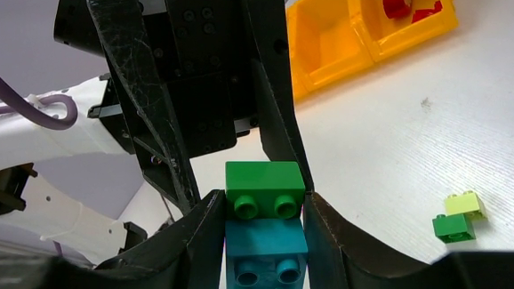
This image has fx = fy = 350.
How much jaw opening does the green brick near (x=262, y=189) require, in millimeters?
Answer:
31 millimeters
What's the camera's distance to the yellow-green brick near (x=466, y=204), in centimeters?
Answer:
35.5 centimeters
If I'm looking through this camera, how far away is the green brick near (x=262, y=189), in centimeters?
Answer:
13.8 centimeters
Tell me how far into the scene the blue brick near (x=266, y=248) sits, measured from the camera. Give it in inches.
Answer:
5.1 inches
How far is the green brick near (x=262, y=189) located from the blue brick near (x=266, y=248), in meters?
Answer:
0.022 meters
